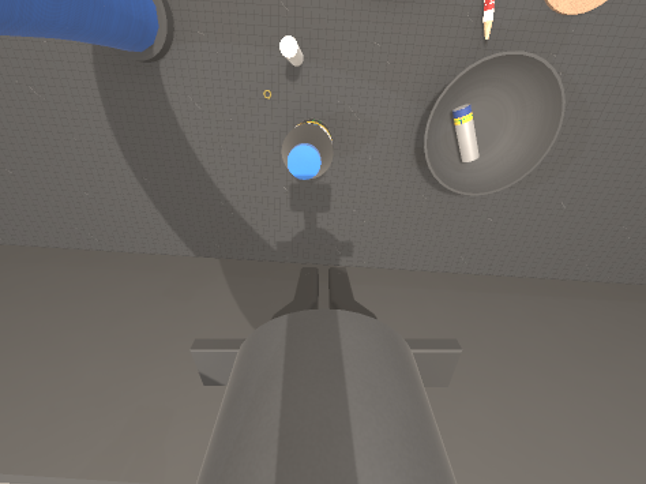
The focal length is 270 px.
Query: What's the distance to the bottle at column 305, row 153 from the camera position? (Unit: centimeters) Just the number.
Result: 24
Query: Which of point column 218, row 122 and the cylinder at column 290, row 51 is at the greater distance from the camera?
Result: point column 218, row 122
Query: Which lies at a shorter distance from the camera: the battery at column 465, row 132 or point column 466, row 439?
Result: point column 466, row 439
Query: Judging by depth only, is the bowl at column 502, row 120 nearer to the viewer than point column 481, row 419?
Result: No.
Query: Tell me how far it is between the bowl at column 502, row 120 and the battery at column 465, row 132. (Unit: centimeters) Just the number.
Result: 6
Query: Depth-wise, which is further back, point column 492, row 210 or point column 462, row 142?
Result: point column 492, row 210
